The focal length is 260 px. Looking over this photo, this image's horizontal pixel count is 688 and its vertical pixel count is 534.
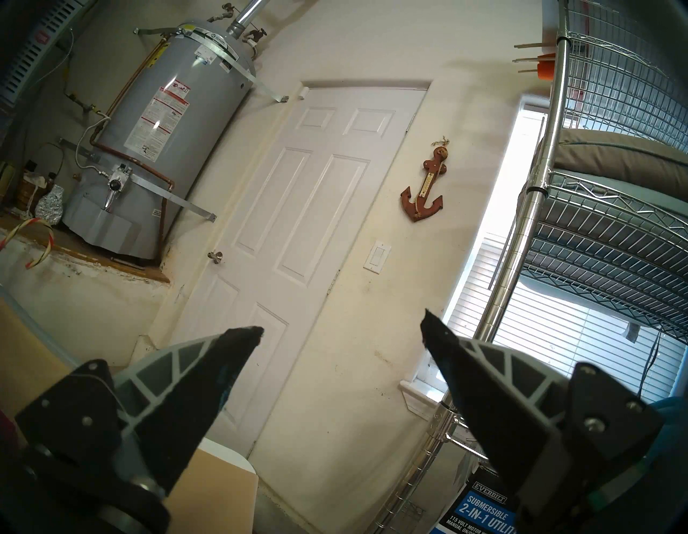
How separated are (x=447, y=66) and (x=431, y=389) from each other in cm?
138.1

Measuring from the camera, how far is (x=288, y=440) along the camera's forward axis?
0.945 metres

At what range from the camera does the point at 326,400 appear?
924 mm

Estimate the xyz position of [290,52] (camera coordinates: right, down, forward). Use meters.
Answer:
(-0.369, -1.576, 1.736)

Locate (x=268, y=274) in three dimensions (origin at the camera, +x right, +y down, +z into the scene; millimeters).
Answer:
(-350, 49, 1249)

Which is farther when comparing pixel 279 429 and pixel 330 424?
pixel 279 429

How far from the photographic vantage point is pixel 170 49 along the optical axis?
4.024 ft

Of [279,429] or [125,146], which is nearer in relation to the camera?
[279,429]

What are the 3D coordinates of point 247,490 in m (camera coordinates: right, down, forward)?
(-0.125, 0.302, 0.298)

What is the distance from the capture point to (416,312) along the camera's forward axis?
34.25 inches

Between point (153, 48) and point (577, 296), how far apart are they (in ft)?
8.607

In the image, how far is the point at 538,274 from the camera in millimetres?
623

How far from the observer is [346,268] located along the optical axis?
1.045 metres

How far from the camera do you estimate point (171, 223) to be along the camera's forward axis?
166.3 cm

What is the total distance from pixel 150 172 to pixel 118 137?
27.0 centimetres

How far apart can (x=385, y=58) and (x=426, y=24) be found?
1.082 feet

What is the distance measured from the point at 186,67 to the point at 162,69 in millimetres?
141

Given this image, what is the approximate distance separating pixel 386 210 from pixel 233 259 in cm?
87.1

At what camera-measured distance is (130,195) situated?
1.257 metres

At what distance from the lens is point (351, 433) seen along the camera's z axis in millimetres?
847

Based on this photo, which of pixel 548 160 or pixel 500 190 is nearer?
pixel 548 160

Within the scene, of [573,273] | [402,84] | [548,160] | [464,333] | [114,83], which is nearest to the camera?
[548,160]

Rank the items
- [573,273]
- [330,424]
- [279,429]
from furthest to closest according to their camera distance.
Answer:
[279,429]
[330,424]
[573,273]
